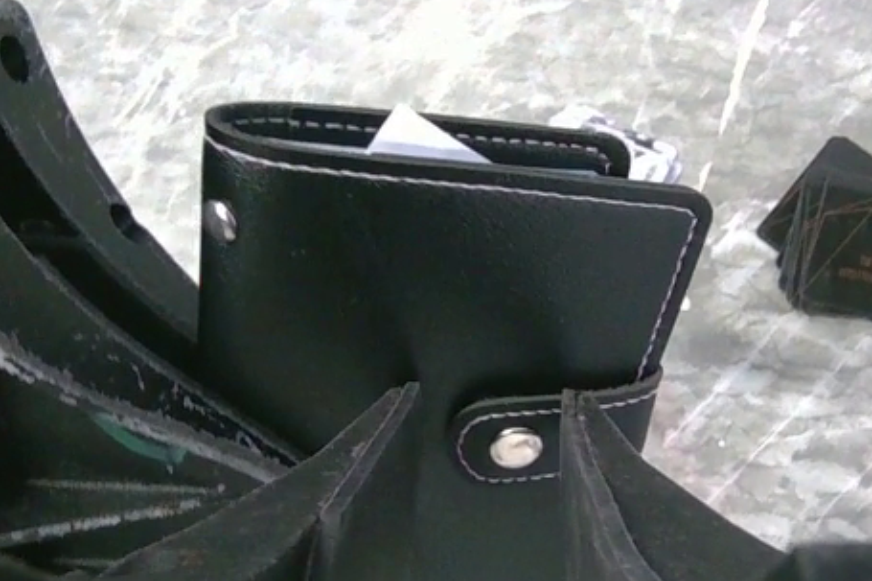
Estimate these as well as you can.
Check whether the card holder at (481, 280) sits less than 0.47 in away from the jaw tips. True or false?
False.

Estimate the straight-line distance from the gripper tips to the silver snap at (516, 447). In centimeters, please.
approx 1.3 cm

